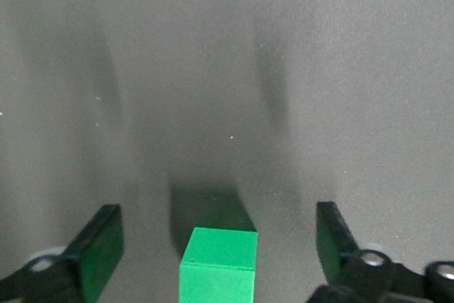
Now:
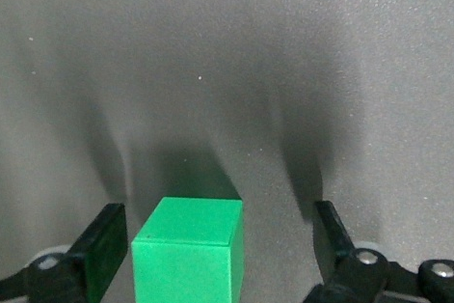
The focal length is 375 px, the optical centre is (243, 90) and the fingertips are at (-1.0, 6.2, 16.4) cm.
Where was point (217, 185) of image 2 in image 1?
[238, 219]
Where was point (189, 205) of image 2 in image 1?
[217, 234]
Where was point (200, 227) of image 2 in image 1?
[230, 253]
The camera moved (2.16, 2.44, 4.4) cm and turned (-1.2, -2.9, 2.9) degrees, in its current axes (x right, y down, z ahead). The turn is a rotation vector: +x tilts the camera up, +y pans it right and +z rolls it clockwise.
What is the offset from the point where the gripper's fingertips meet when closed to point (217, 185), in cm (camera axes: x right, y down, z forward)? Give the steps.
Match in image 1: (238, 219)
Lens distortion: small
Corrected for the turn = (238, 219) rotated by (1.2, 2.9, -2.9) degrees = (263, 210)
Disparity in x = 263 - 217 = 46 px
Pixels from centre = 263 - 243 = 20 px
Depth = (focal length * move right - pixels from centre * move ahead) / disparity = (375 * 2.16 - 20 * 4.4) / 46 = (810 - 88) / 46 = 722 / 46 = 15.7 cm
Right of the camera = (x - centre x) * depth / focal length = (217 - 243) * 15.7 / 375 = -1.1 cm
Down from the camera = (y - centre y) * depth / focal length = (185 - 90) * 15.7 / 375 = 4.0 cm
From the fingertips = (right, down, depth) - fingertips = (-1.1, 4.0, 15.7) - (-1.0, 6.2, 16.4) = (-0.1, -2.2, -0.7) cm
Between the fingers? no
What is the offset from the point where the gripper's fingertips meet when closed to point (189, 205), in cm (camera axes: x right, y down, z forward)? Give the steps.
Match in image 1: (217, 234)
Lens distortion: small
Corrected for the turn = (217, 234) rotated by (1.2, 2.9, -2.9) degrees = (243, 225)
Disparity in x = 243 - 189 = 54 px
Pixels from centre = 243 - 243 = 0 px
Depth = (focal length * move right - pixels from centre * move ahead) / disparity = (375 * 2.16 - 0 * 4.4) / 54 = (810 - 0) / 54 = 810 / 54 = 15.0 cm
Right of the camera = (x - centre x) * depth / focal length = (189 - 243) * 15.0 / 375 = -2.2 cm
Down from the camera = (y - centre y) * depth / focal length = (205 - 90) * 15.0 / 375 = 4.6 cm
From the fingertips = (right, down, depth) - fingertips = (-2.2, 4.6, 15.0) - (-1.0, 6.2, 16.4) = (-1.2, -1.6, -1.4) cm
Between the fingers? maybe
